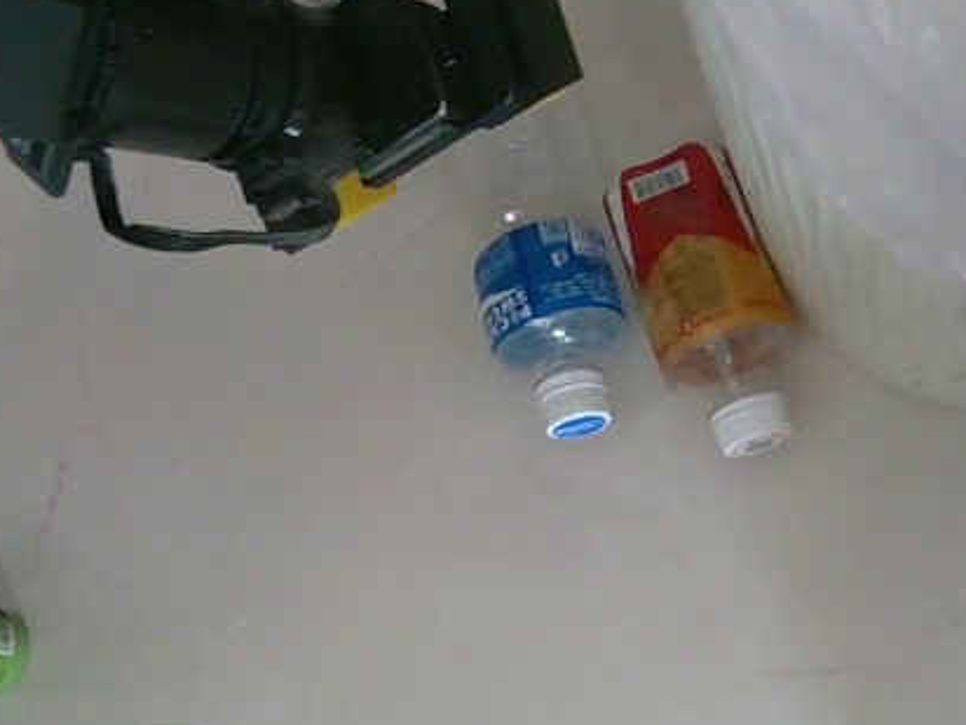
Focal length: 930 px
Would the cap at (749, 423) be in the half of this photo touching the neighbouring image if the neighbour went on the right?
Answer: yes
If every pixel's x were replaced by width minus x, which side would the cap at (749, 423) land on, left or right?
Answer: left
